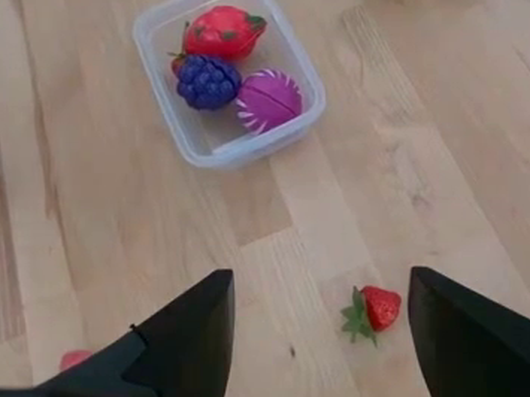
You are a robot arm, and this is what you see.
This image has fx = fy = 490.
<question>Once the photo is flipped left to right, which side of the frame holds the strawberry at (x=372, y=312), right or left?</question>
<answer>left</answer>
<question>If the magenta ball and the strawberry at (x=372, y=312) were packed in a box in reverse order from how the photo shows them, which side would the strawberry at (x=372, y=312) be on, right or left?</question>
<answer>left</answer>
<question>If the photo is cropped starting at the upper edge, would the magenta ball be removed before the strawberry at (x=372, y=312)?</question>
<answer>yes</answer>
